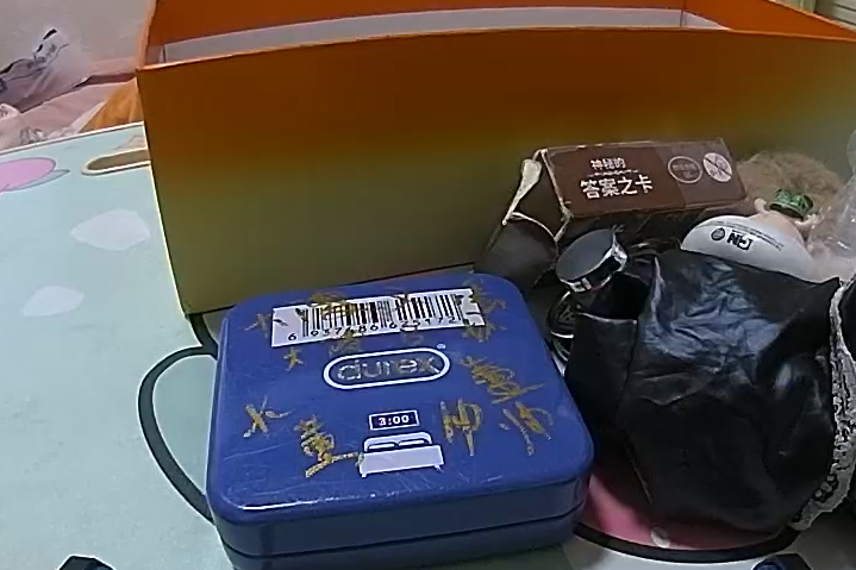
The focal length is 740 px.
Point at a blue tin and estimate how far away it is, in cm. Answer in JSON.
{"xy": [402, 421], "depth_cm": 12.1}
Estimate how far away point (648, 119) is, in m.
0.19
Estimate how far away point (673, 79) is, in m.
0.19
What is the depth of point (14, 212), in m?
0.24
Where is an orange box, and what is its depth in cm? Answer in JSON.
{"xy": [336, 126], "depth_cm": 16.6}
